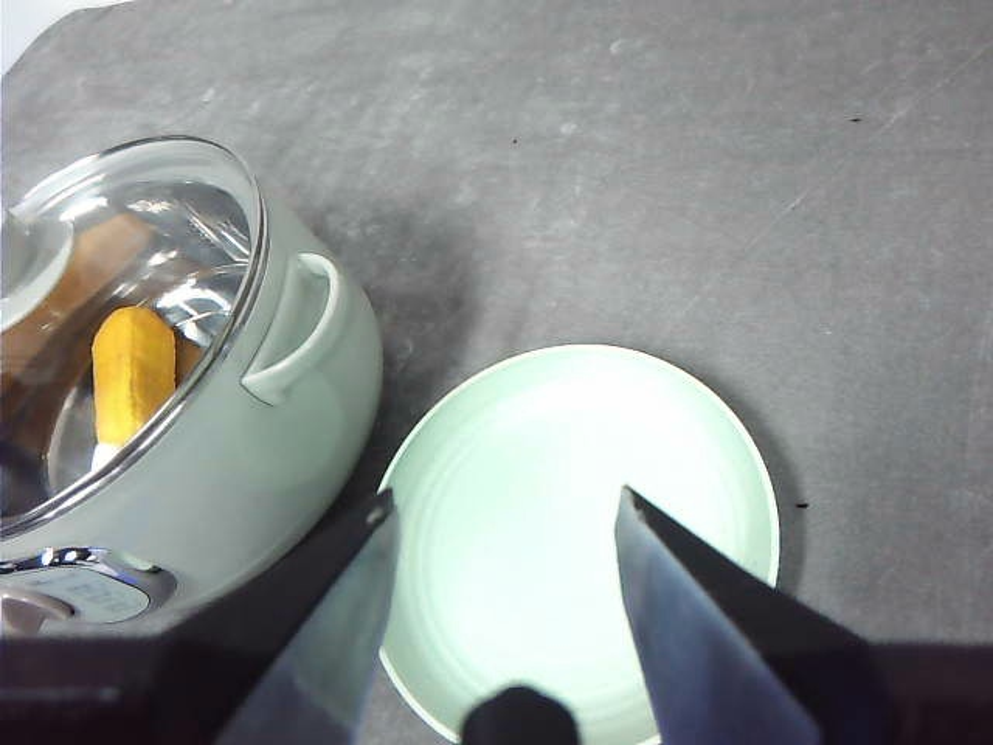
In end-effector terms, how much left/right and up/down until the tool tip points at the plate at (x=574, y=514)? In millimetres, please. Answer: Right 34 mm and down 122 mm
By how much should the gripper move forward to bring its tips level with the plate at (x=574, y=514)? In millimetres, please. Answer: Roughly 185 mm
